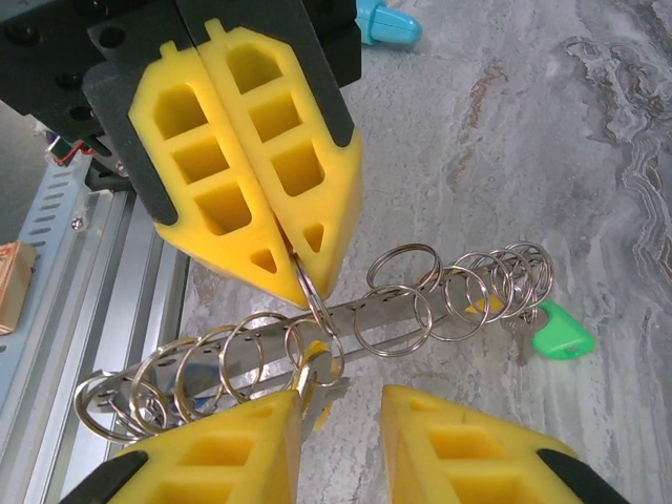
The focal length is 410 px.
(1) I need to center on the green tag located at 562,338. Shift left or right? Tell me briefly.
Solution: Hmm, right.
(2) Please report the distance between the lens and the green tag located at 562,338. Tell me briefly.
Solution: Approximately 17.7 cm.
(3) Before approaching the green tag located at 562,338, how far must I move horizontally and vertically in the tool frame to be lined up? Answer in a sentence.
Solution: Shift 9.7 cm to the right and 3.8 cm down.
